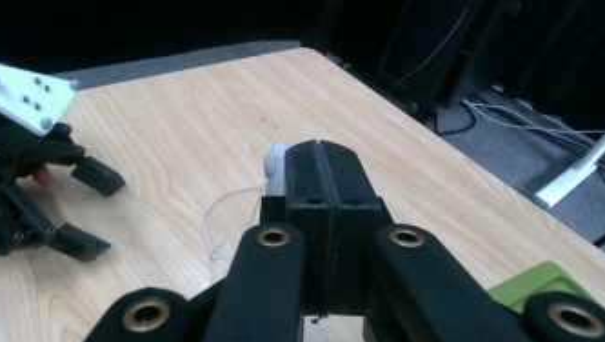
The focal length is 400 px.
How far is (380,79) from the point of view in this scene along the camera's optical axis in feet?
5.45

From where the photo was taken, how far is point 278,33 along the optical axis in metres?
1.53

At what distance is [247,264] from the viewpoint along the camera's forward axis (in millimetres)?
65

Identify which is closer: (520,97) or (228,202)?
(228,202)

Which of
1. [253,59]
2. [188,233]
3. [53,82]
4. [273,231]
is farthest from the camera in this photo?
[253,59]

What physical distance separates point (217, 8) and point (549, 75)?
1.58 meters

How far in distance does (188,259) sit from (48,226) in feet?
0.35

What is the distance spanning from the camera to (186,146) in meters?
0.42

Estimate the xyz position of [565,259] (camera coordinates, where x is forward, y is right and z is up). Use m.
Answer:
(0.428, 0.272, -0.091)

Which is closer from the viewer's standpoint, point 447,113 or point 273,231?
point 273,231

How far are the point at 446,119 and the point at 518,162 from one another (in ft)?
1.14

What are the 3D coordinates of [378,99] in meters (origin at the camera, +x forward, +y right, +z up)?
(0.597, 0.113, 0.108)

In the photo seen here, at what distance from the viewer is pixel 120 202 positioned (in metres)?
0.35

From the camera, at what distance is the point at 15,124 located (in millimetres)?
232

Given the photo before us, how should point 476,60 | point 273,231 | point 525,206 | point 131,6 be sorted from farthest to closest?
1. point 476,60
2. point 131,6
3. point 525,206
4. point 273,231

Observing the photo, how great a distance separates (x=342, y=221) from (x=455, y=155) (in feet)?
1.58

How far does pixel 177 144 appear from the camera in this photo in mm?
423

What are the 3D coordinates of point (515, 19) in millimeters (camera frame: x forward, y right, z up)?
(1555, 819, 588)

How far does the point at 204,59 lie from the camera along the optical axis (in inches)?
54.14

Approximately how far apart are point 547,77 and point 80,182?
211.9cm

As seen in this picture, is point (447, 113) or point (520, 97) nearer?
point (447, 113)

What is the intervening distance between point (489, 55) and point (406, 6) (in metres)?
0.44

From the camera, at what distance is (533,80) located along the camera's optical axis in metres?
1.97
